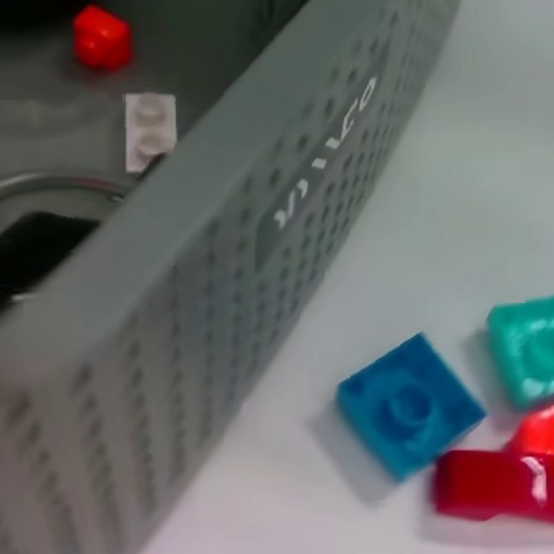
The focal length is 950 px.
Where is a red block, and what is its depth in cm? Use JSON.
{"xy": [479, 484], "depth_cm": 26.4}
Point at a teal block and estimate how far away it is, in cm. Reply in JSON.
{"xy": [548, 350], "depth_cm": 29.5}
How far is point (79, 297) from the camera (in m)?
0.119
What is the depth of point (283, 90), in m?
0.144
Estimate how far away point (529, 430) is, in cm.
27.5
